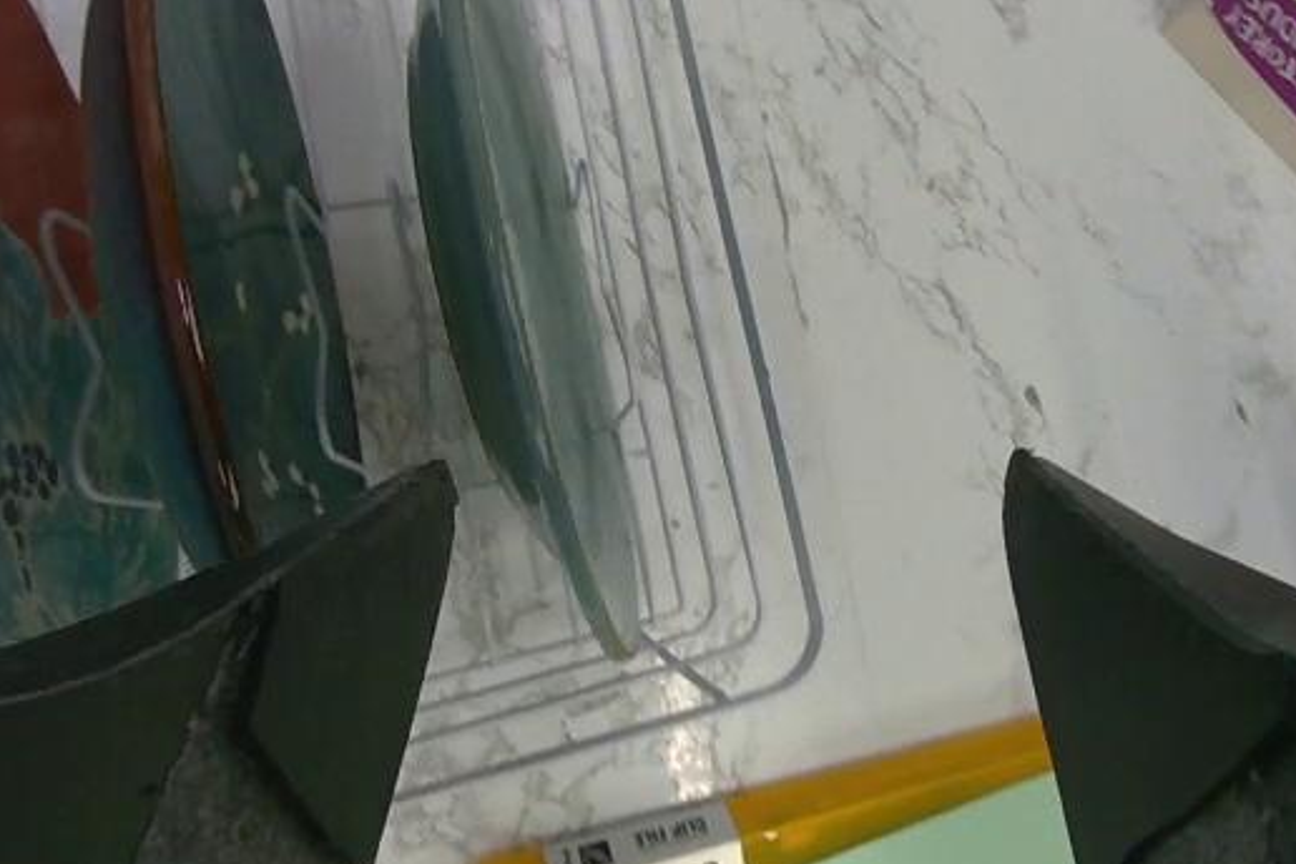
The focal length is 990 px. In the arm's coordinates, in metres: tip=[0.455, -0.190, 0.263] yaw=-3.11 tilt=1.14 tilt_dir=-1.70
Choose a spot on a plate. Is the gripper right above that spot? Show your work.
Plate: pixel (26, 558)
Spot straight below the gripper: (527, 557)
Gap right in the image ≈ -0.135 m
Gap up in the image ≈ -0.006 m
Image right, in the arm's axes = (cos(yaw), sin(yaw)) = (cos(-3.11), sin(-3.11)) = (-1.000, -0.032)
Image up, in the arm's axes = (-sin(yaw), cos(yaw)) = (0.032, -1.000)
Move = gap right × image right + gap up × image up = -0.135 × (-1.000, -0.032) + (-0.006) × (0.032, -1.000) = (0.135, 0.010) m
New position = tip + move = (0.455, -0.190) + (0.135, 0.010) = (0.590, -0.180) m
Distance to move = √(0.135² + 0.010²) = 0.135 m
Lined up (within 0.02 m)? 0.135 ≥ 0.02, so no
